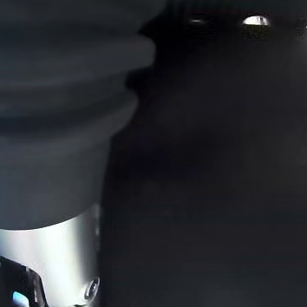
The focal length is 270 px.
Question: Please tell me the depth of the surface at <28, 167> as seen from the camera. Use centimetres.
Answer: about 7.6 cm

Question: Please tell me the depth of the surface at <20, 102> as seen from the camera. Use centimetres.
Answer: about 7.0 cm

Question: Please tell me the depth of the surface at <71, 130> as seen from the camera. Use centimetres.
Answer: about 7.5 cm

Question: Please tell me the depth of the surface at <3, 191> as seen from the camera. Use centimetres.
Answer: about 8.1 cm

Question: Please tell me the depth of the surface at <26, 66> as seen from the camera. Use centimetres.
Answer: about 6.5 cm

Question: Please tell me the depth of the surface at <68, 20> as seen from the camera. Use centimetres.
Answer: about 6.5 cm

